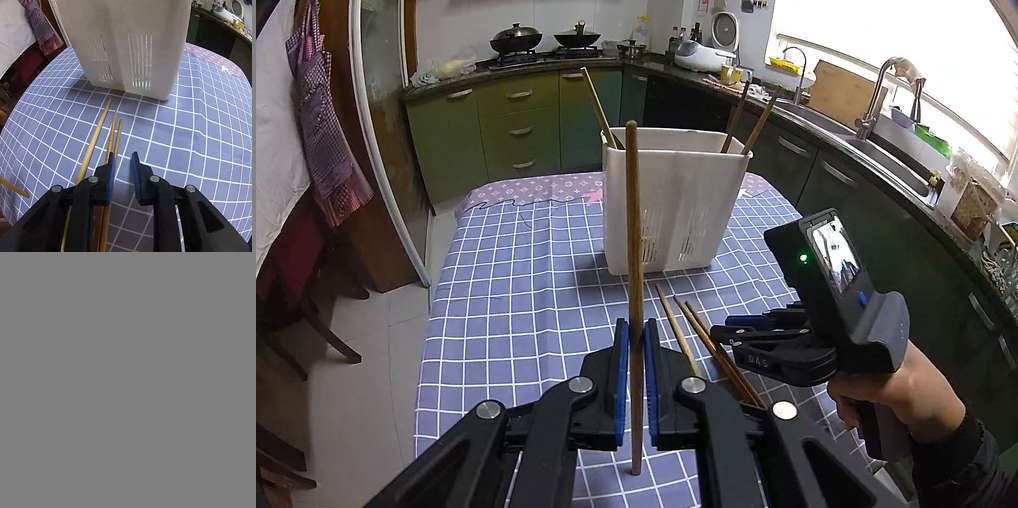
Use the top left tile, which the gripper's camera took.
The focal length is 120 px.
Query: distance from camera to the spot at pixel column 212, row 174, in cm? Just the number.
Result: 11.2
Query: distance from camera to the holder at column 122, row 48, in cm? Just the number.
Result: 10.8
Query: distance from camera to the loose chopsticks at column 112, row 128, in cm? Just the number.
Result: 15.3
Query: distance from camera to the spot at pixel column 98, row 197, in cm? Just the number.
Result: 6.5
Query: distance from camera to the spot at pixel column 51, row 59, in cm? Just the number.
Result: 101.8
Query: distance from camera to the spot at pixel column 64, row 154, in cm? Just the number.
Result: 14.3
